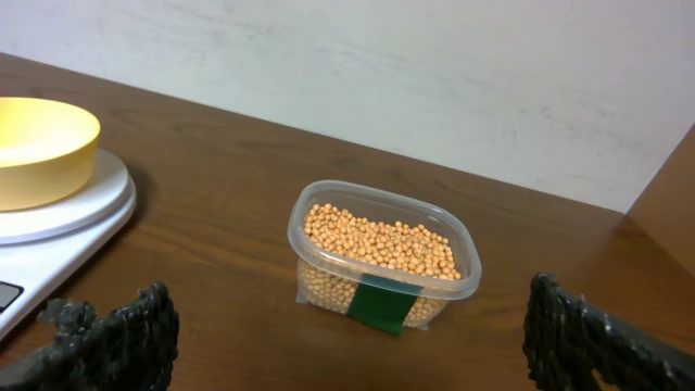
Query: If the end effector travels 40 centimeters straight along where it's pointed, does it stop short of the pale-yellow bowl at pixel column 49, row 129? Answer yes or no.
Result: no
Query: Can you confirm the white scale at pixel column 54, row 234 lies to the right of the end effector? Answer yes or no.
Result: no
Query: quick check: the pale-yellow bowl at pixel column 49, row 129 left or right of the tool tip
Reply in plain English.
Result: The pale-yellow bowl at pixel column 49, row 129 lies to the gripper's left.
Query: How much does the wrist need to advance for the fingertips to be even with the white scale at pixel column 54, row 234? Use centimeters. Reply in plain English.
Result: Along where the gripper points, the separation between its tips and the white scale at pixel column 54, row 234 is 15.3 centimeters.
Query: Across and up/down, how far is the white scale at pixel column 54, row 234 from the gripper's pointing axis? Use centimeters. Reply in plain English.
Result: Aligning the claw with the white scale at pixel column 54, row 234 in the gripper's own frame takes 21.9 centimeters left and 6.5 centimeters down.
